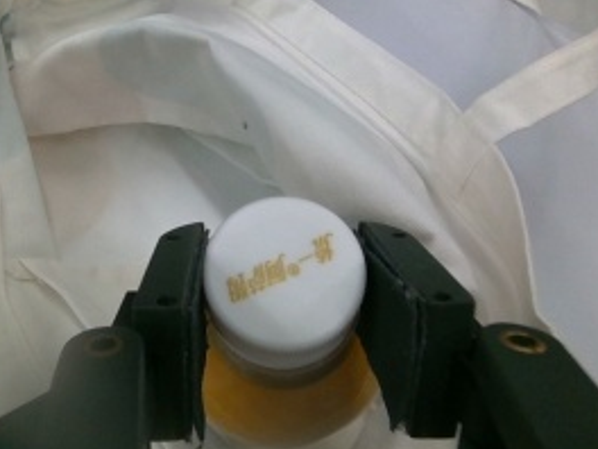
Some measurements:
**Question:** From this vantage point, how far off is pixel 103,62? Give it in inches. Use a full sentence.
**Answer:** Seen from the camera, pixel 103,62 lies at a depth of 8.9 inches.

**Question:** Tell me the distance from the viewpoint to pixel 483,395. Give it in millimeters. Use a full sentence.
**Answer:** The camera sees pixel 483,395 at a depth of 73 millimeters.

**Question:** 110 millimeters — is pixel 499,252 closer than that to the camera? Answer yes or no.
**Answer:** No.

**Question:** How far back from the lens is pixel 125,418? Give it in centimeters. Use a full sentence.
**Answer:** Looking through the camera, pixel 125,418 is about 5.5 centimeters away.

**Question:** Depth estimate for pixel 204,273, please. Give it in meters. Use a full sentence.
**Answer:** The z-distance from the camera to pixel 204,273 is 0.093 meters.

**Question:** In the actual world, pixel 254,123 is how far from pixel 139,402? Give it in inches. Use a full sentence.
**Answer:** distance from pixel 254,123 to pixel 139,402 is roughly 6.3 inches

